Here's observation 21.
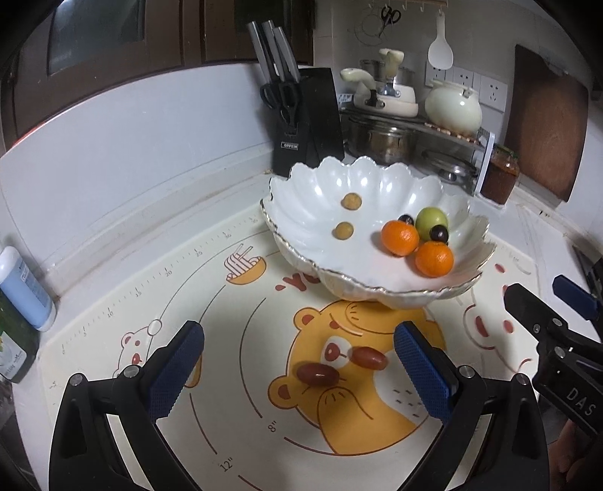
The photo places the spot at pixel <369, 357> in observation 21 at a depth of 168 millimeters.
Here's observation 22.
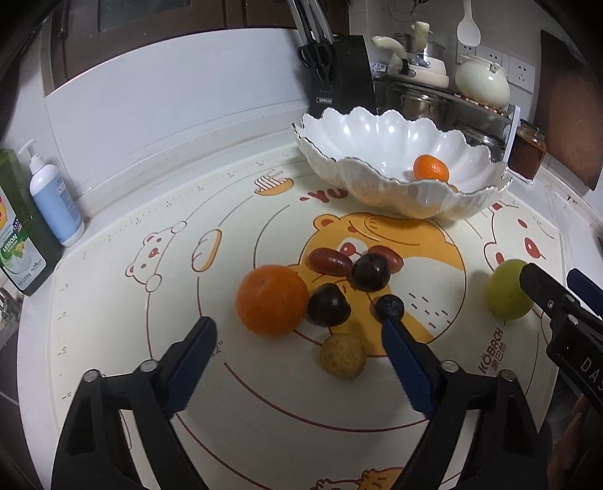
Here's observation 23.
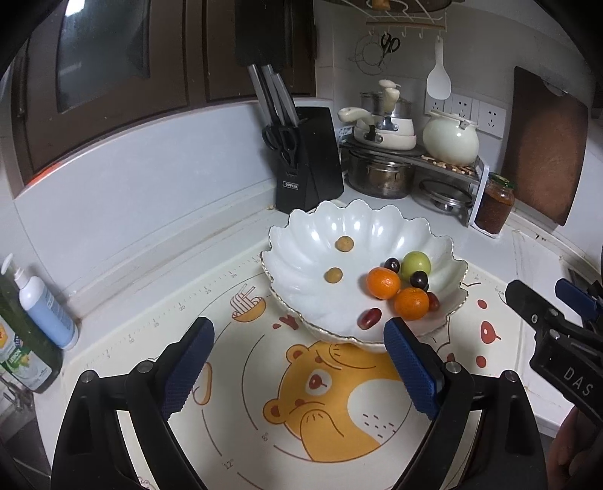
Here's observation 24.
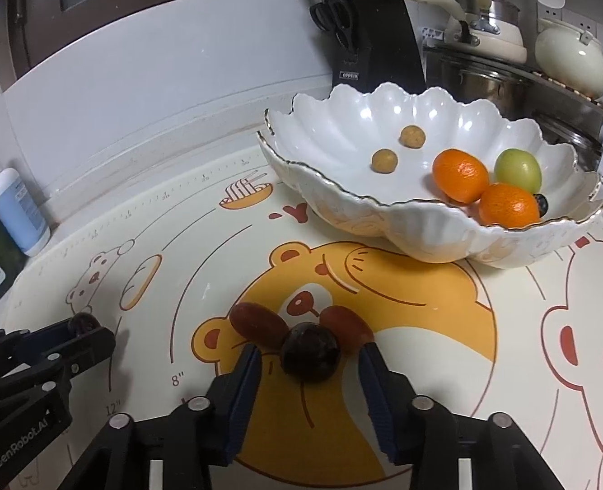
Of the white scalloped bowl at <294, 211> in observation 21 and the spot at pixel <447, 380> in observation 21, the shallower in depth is the spot at pixel <447, 380> in observation 21.
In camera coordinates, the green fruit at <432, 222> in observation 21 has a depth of 262 millimeters.
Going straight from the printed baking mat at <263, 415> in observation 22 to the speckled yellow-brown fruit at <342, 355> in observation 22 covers 58 millimeters.
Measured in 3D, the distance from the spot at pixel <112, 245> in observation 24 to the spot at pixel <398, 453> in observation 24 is 285 millimeters.
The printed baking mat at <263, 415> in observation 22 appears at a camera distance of 110 millimeters.
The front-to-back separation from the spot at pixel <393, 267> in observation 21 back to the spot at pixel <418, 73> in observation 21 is 204 millimeters.
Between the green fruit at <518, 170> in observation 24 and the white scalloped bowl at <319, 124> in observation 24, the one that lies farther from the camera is the white scalloped bowl.
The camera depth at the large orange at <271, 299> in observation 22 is 126 millimeters.
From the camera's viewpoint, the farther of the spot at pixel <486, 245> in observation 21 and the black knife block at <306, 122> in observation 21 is the black knife block at <306, 122> in observation 21.
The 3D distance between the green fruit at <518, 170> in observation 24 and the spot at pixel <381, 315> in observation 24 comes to 172 millimeters.
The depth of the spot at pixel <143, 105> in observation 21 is 235 millimeters.
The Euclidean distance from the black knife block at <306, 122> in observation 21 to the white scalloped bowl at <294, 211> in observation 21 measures 198 millimeters.
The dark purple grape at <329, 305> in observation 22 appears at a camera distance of 137 millimeters.
